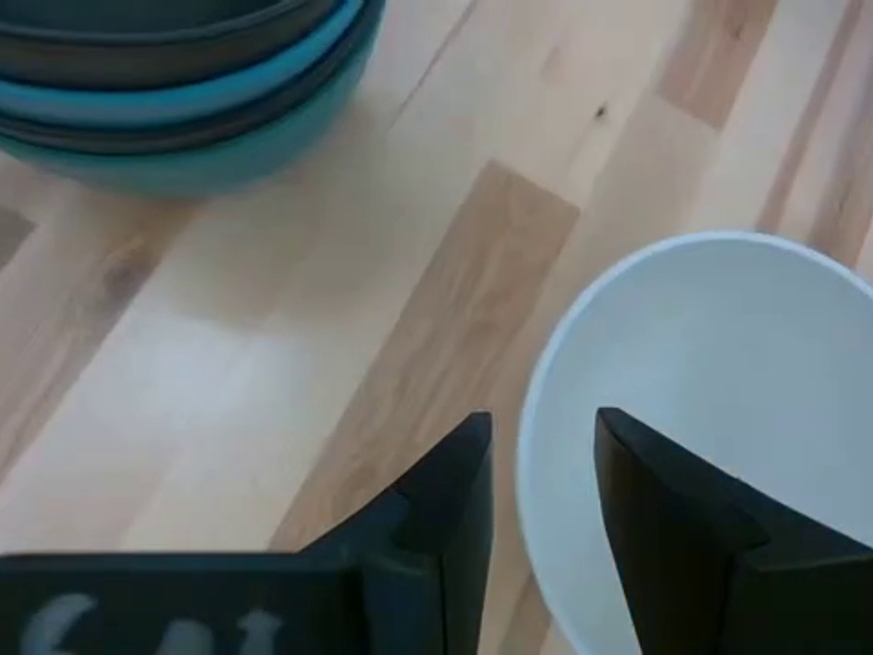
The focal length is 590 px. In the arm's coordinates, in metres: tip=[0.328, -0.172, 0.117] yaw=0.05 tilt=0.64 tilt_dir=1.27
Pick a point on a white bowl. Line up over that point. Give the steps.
White bowl: at (730, 337)
Where the gripper would land: (439, 458)
Offset right in the image ≈ 0.102 m
Offset up in the image ≈ 0.043 m
Image right, in the arm's axes = (cos(yaw), sin(yaw)) = (cos(0.05), sin(0.05)) = (0.999, 0.050)
Image up, in the arm's axes = (-sin(yaw), cos(yaw)) = (-0.050, 0.999)
Move = offset right · image right + offset up · image up = 0.102 · (0.999, 0.050) + 0.043 · (-0.050, 0.999) = (0.100, 0.048) m
Target = tip + move = (0.328, -0.172) + (0.100, 0.048) = (0.428, -0.124) m
Distance to move = √(0.100² + 0.048²) = 0.111 m
Lined up before the move (within 0.02 m)? 0.111 ≥ 0.02, so no
